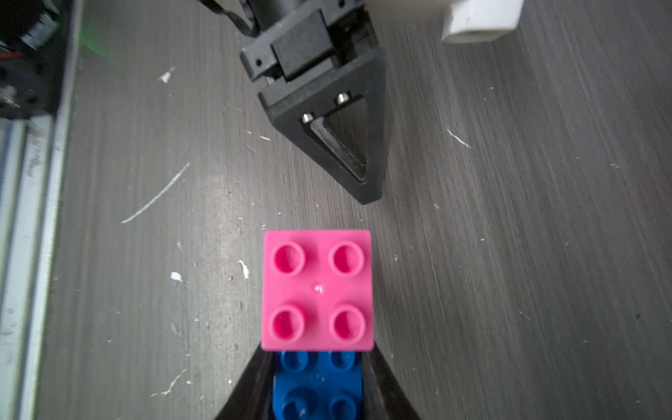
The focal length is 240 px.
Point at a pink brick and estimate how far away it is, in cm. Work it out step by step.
Pixel: (318, 279)
Endpoints: (262, 290), (372, 290)
Size in the image = 372 − 262 = 110 px
Actual size ≈ 3.3 cm
Depth = focal length × actual size ÷ size in the image = 240 × 3.3 ÷ 110 = 7.2 cm
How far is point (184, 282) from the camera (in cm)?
19.9
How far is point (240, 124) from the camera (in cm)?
22.4
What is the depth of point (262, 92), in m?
0.129
